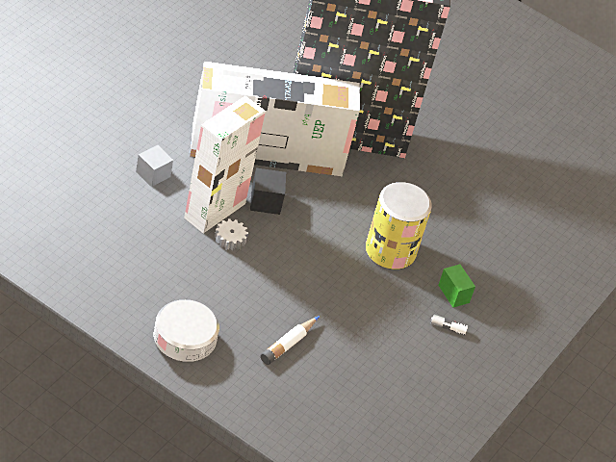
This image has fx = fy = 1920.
How far does the cube at [268, 191] lie from the point of view of this shot?
A) 0.3 metres B) 1.3 metres C) 0.6 metres D) 2.7 metres
D
1.1 metres: is the marker at [287, 342] farther than that from the camera?
A) Yes B) No
A
What depth does the camera see the box at [292, 117] at?
A) 2.7 metres B) 1.7 metres
A
which of point [121, 387] and point [243, 171] does the camera see from farther away
A) point [121, 387] B) point [243, 171]
A
How far from the camera would you say point [413, 60] is?
A) 1.1 metres B) 1.7 metres C) 2.7 metres D) 0.7 metres
C
I'd like the distance from the camera to the battery at [449, 324].
A) 2.7 metres B) 24.5 metres C) 11.7 metres D) 5.6 metres
A
